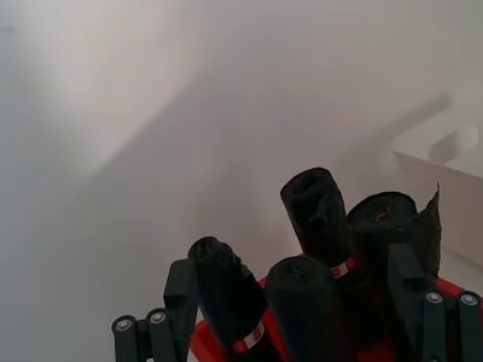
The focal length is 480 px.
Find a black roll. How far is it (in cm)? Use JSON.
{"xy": [303, 298], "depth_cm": 24.7}
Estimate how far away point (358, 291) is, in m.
0.367
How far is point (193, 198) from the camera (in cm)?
48.5
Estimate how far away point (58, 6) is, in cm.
41.6
